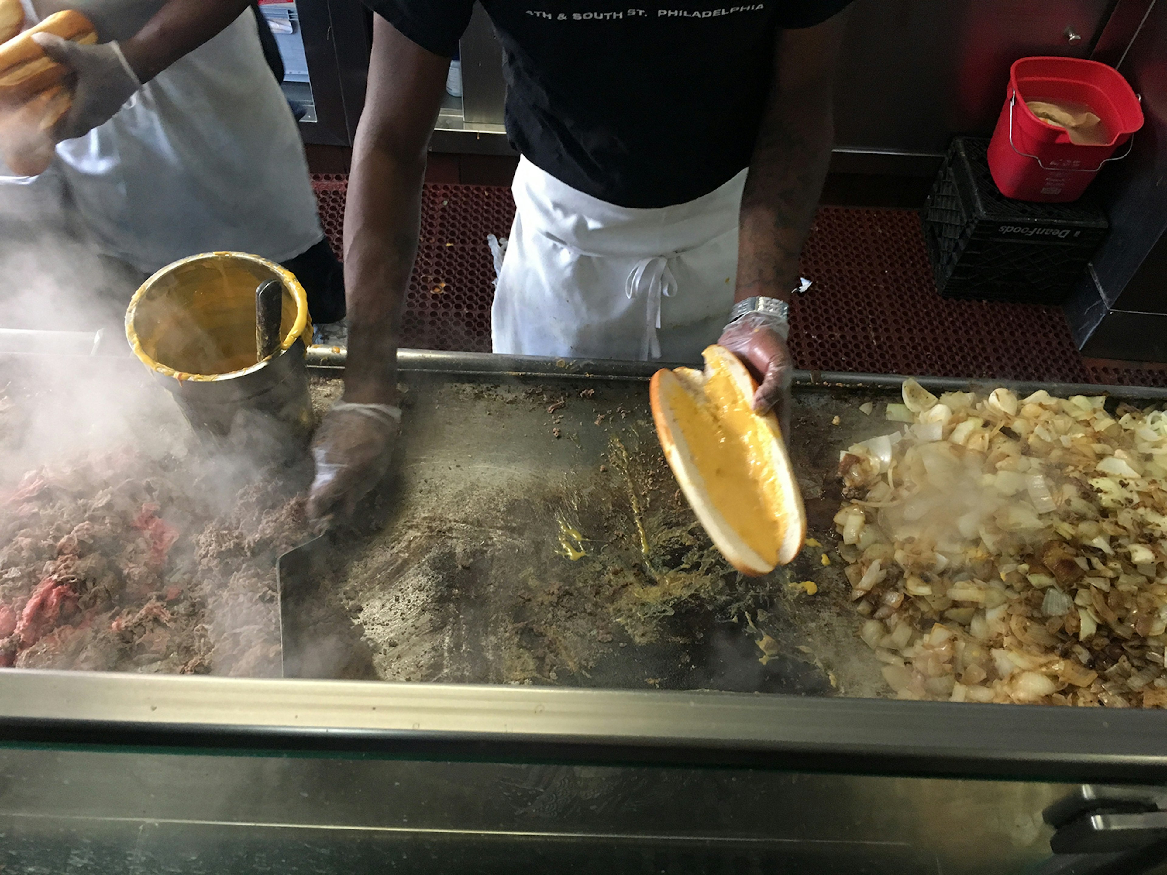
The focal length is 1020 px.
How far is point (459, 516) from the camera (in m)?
1.27
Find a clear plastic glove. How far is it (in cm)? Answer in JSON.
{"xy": [763, 359], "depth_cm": 119.0}
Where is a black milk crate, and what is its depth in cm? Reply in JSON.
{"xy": [1003, 235], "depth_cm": 220.6}
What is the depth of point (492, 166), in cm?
255.6
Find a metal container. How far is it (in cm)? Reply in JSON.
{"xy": [222, 348], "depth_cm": 122.2}
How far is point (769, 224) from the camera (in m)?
1.34
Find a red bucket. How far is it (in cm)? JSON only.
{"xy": [1050, 145], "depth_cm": 209.8}
